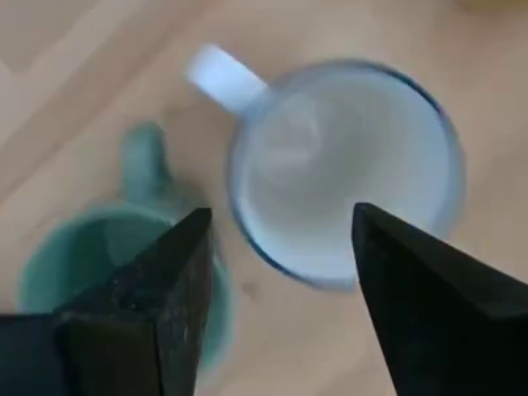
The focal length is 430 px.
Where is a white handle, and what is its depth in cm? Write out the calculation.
Pixel: (221, 76)
Edge pixels: (214, 98), (240, 62)
Size in the image = √((240 − 214)² + (98 − 62)²) = 44 px
True size ≈ 2.7 cm
Distance from the camera = focal length × true size / size in the image = 430 × 2.7 / 44 = 26.4 cm
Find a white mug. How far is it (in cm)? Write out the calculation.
Pixel: (346, 140)
Edge pixels: (229, 183), (444, 113)
Size in the image = √((444 − 229)² + (183 − 113)²) = 226 px
True size ≈ 8.4 cm
Distance from the camera = focal length × true size / size in the image = 430 × 8.4 / 226 = 16.0 cm
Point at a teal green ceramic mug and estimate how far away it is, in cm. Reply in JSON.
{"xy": [102, 238], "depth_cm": 25.5}
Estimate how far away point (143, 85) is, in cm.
26.2
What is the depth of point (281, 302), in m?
0.282
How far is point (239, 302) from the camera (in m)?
0.283
